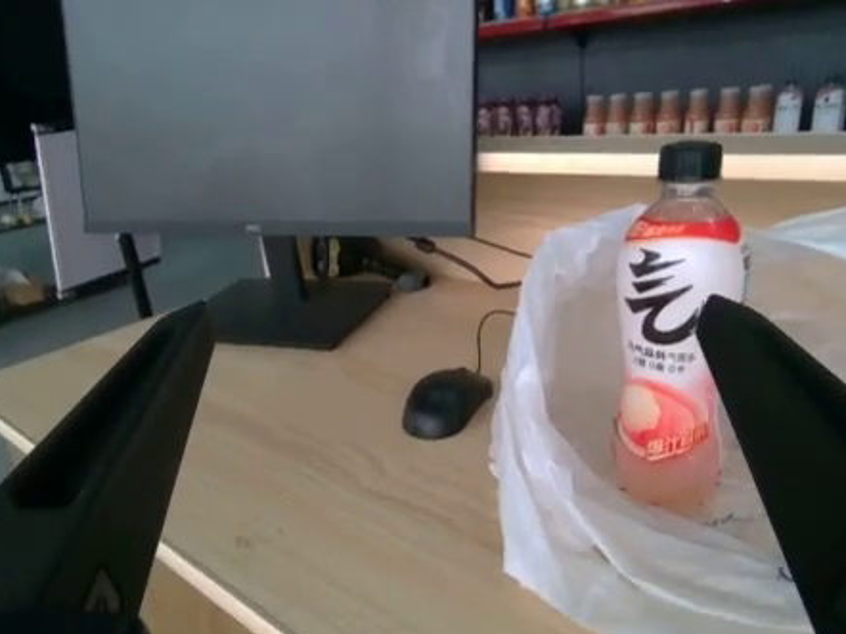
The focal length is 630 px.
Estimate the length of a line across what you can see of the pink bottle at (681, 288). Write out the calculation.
Real size ≈ 21.3 cm
Opposite edges: (679, 512), (683, 142)
Size in pixels = √((683 − 679)² + (512 − 142)²) = 370 px
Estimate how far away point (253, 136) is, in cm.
66.3
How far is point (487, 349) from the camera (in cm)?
62.0
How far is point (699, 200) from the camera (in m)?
0.322
